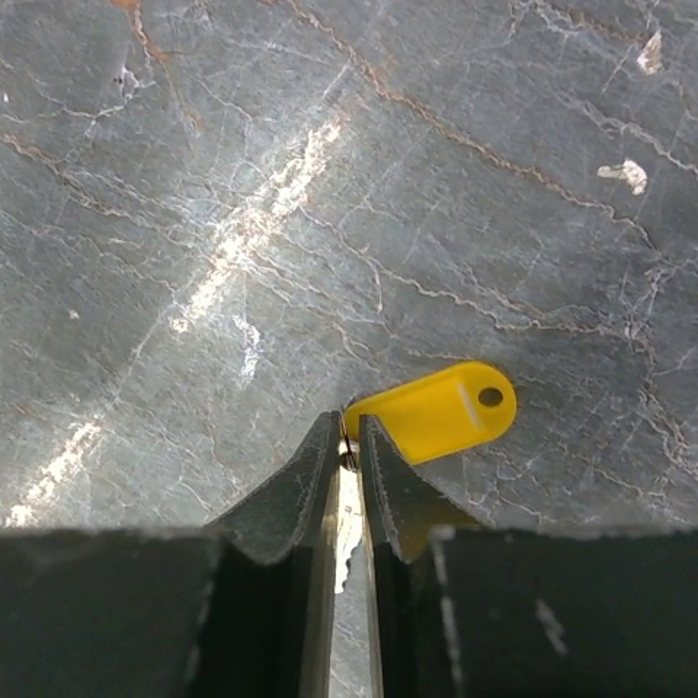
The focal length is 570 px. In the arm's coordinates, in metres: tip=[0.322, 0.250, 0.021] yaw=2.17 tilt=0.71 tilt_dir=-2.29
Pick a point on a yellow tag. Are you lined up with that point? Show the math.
Yellow tag: at (438, 410)
Going straight down, the gripper lands at: (349, 429)
Error right in the picture ≈ 0.022 m
Error up in the picture ≈ 0.006 m
Picture right, in the arm's axes = (cos(yaw), sin(yaw)) = (cos(2.17), sin(2.17)) = (-0.564, 0.826)
Picture up, in the arm's axes = (-sin(yaw), cos(yaw)) = (-0.826, -0.564)
Move = error right × picture right + error up × picture up = 0.022 × (-0.564, 0.826) + 0.006 × (-0.826, -0.564) = (-0.017, 0.015) m
Goal = tip + move = (0.322, 0.250) + (-0.017, 0.015) = (0.305, 0.265) m
Length of the move = √((-0.017)² + 0.015²) = 0.023 m
Lined up (within 0.02 m)? 0.023 ≥ 0.02, so no
